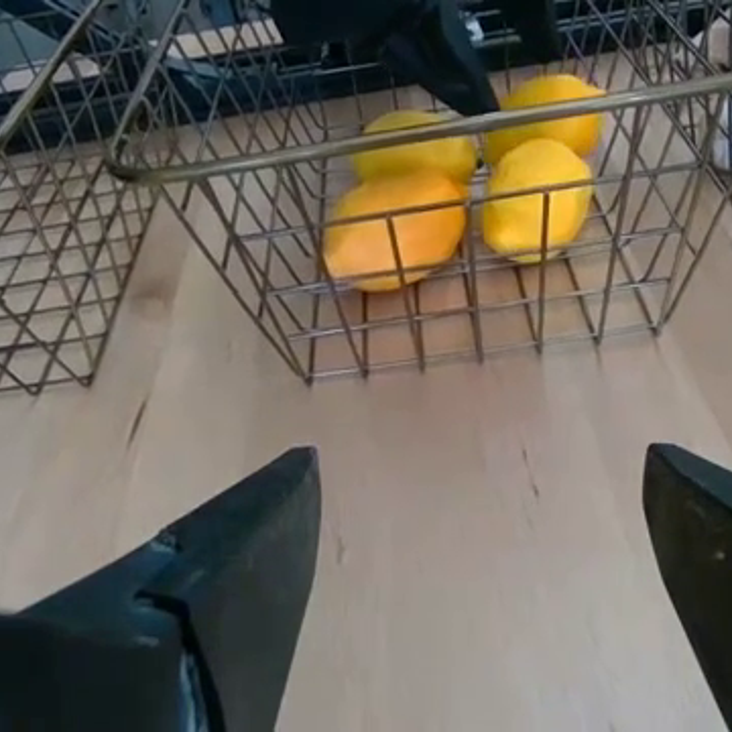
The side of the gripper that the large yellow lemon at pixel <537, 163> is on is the right.
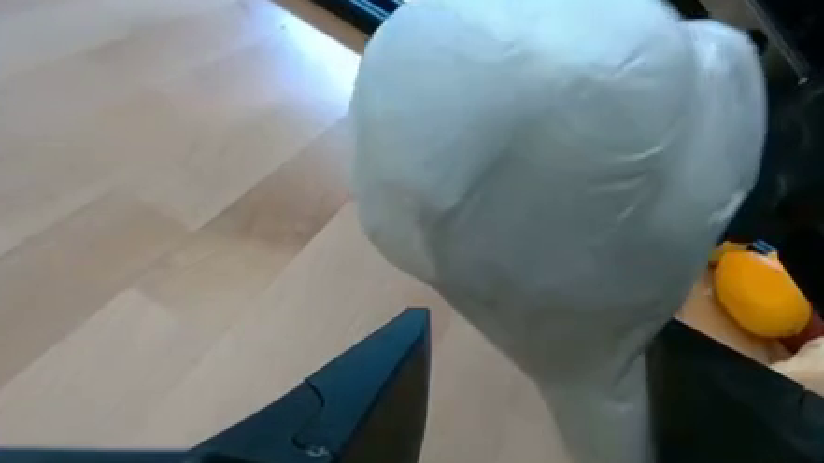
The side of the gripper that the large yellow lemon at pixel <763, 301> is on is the right.
